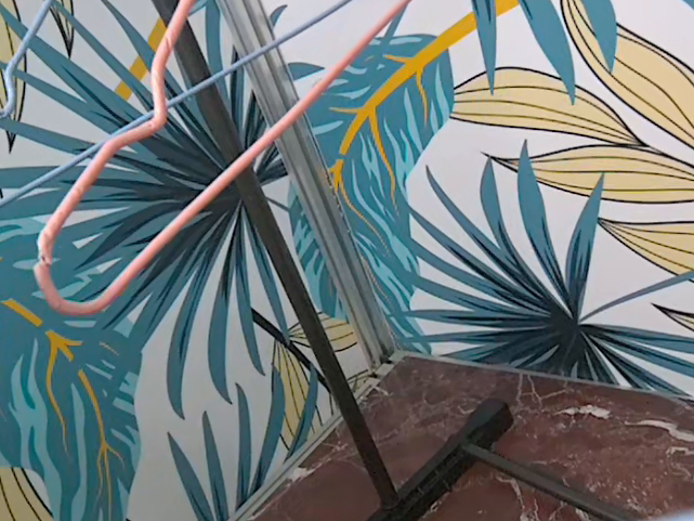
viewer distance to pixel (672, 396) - 0.669m
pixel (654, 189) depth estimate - 0.617m
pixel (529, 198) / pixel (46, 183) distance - 0.463m
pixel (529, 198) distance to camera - 0.715m
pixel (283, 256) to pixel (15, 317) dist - 0.297m
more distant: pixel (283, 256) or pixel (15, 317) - pixel (15, 317)
